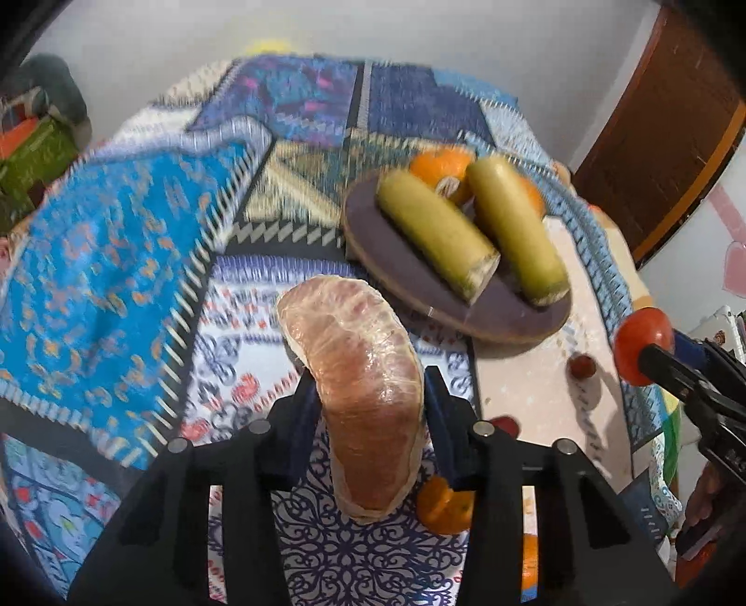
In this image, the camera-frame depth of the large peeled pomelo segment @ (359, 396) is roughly 3.9 inches.
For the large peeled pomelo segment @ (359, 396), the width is 1.6 inches.
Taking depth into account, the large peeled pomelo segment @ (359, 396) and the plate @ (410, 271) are 4.0 inches apart.
